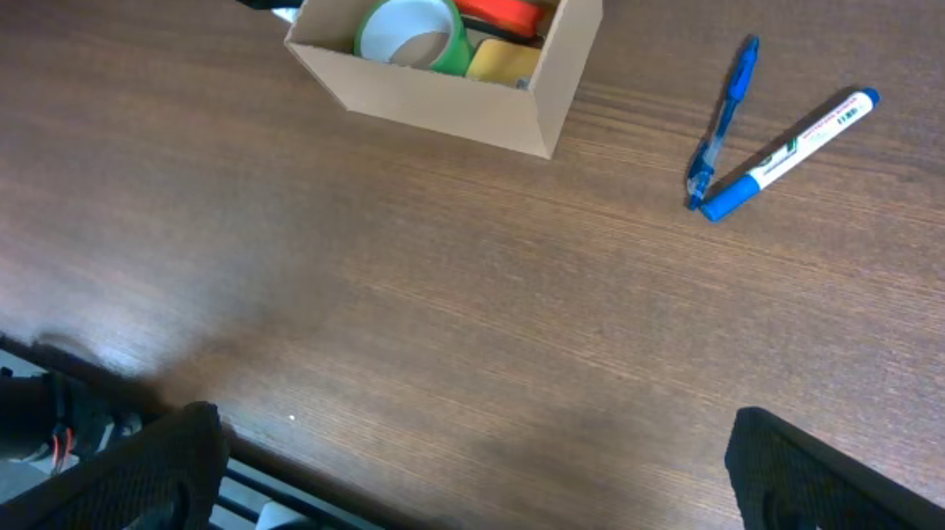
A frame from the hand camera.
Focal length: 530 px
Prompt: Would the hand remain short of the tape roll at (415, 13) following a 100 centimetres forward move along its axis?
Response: No

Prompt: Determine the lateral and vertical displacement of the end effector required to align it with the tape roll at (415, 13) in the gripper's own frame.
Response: 5.6 centimetres to the left and 5.6 centimetres up, then it's aligned.

